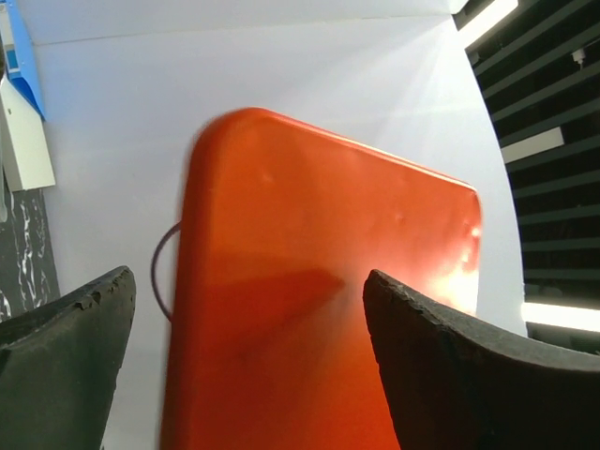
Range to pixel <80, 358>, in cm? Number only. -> 9.6
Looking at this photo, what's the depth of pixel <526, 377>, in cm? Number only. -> 6.4
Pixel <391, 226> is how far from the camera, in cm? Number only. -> 17.0
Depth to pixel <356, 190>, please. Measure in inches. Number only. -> 6.1
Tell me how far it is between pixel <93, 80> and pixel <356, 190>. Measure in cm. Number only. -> 82.1
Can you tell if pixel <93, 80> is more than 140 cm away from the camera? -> no
